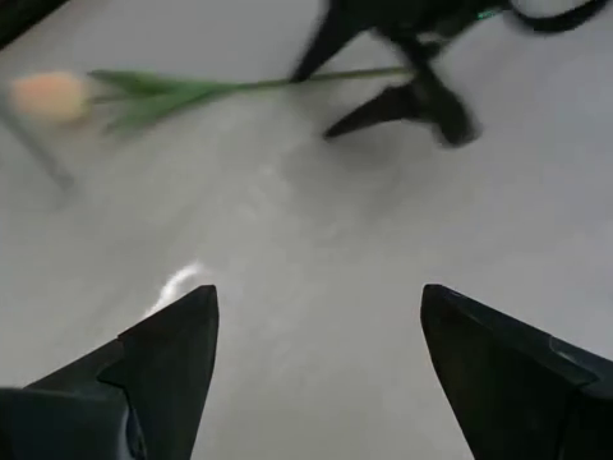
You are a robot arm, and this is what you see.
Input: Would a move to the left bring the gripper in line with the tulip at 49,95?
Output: Yes.
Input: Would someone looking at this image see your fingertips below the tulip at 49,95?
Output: Yes.
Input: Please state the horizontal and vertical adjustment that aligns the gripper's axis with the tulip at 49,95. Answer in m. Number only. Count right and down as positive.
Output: -0.187, -0.048
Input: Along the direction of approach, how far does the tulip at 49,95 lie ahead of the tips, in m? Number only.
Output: 0.229
